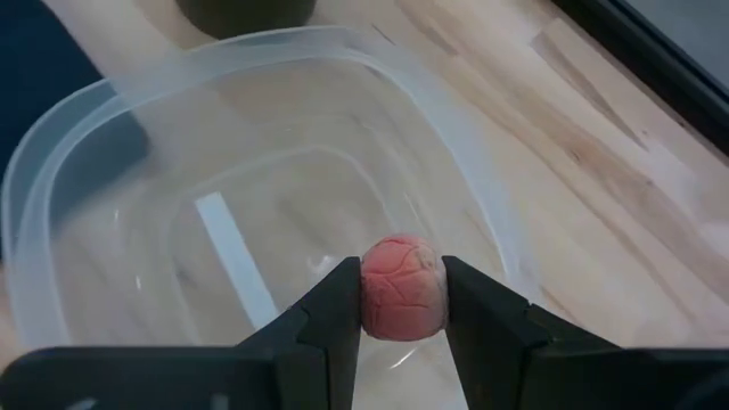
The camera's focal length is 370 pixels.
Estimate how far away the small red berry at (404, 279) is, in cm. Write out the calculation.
True span ≈ 2.7 cm
Edges: (404, 235), (404, 341)
Span in pixels = 341 − 235 = 106 px
Depth = focal length × true span / span in pixels = 370 × 2.7 / 106 = 9.4 cm
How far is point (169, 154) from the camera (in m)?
0.182
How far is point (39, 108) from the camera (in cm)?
16.7
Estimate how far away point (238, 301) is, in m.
0.167
